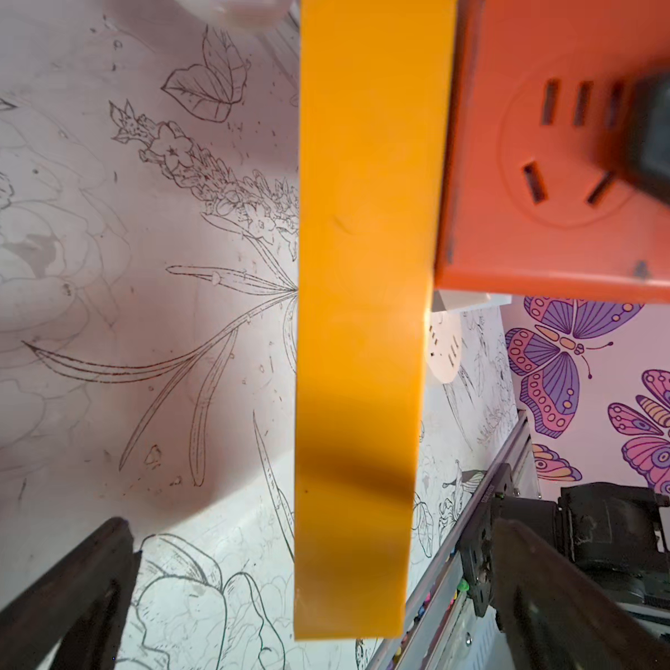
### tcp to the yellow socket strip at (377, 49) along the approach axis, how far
0.018 metres

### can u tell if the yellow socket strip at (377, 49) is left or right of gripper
Right

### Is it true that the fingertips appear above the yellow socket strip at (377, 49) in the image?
No

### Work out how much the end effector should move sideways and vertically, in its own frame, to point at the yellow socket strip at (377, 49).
0.010 metres to the right and 0.099 metres up

